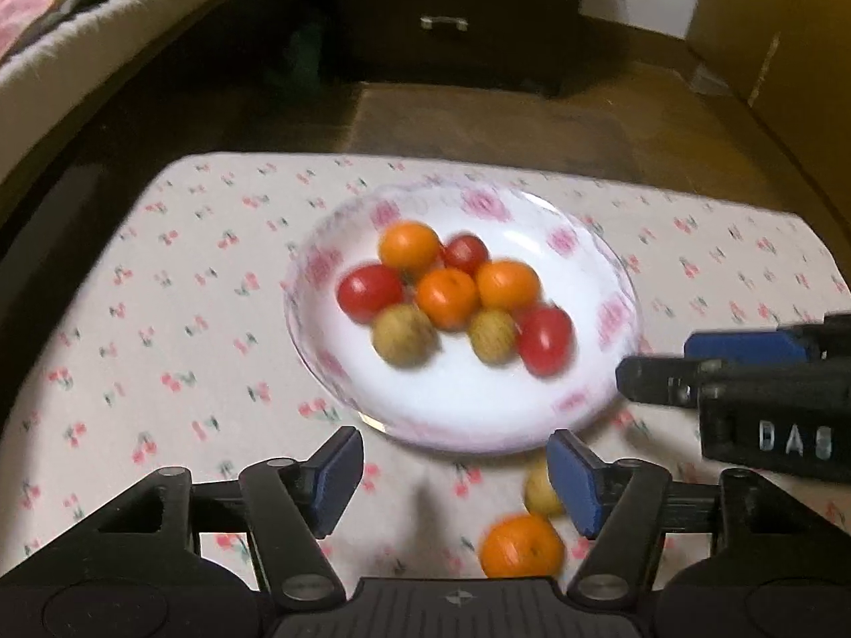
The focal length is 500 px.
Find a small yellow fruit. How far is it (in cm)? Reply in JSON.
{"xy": [491, 331], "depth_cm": 24.8}
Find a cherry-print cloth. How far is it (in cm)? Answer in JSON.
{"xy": [171, 361], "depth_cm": 24.4}
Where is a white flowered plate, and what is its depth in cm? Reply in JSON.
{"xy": [454, 404], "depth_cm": 24.4}
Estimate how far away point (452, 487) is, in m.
0.222
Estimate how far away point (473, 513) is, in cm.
21.6
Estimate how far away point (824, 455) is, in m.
0.087
